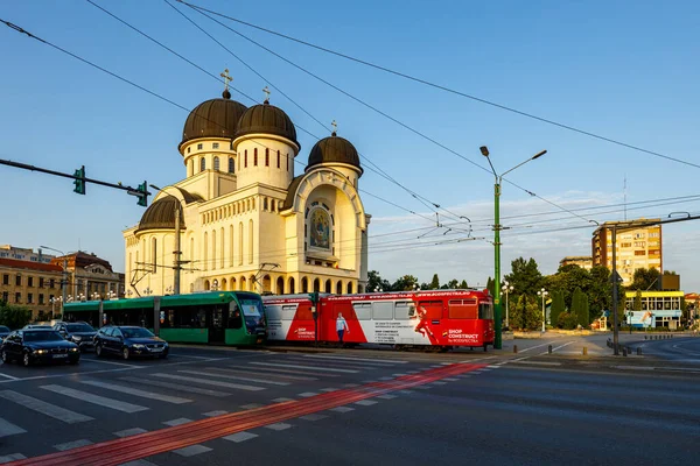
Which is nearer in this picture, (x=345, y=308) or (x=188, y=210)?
(x=345, y=308)

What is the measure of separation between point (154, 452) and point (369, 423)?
3.34 m

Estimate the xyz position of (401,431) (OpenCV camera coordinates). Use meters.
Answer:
(0.79, 3.03, 8.14)

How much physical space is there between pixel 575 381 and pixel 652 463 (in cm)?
798

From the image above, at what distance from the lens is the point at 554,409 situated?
9.85m

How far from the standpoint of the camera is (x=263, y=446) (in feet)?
24.2

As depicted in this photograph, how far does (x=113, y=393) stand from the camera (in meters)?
12.4

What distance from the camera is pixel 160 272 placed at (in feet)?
213

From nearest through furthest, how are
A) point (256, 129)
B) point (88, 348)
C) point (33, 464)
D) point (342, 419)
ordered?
point (33, 464)
point (342, 419)
point (88, 348)
point (256, 129)

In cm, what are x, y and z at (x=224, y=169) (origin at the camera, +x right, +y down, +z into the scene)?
(-1574, -798, 6700)

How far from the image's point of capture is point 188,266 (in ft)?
204

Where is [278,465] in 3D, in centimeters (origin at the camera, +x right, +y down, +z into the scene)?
(-87, 284, 651)

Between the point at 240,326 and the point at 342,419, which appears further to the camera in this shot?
the point at 240,326

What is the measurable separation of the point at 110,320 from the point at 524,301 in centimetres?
4337

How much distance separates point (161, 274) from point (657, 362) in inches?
2223

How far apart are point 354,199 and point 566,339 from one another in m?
28.4

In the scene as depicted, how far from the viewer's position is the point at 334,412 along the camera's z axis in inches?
382

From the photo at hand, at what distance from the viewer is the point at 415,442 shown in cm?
750

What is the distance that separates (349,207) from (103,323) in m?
31.4

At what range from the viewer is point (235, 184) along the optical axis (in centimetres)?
6600

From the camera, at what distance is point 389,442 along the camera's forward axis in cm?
753

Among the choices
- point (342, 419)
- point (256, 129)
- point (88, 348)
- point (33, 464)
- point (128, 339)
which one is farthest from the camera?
point (256, 129)

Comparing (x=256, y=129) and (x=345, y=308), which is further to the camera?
(x=256, y=129)
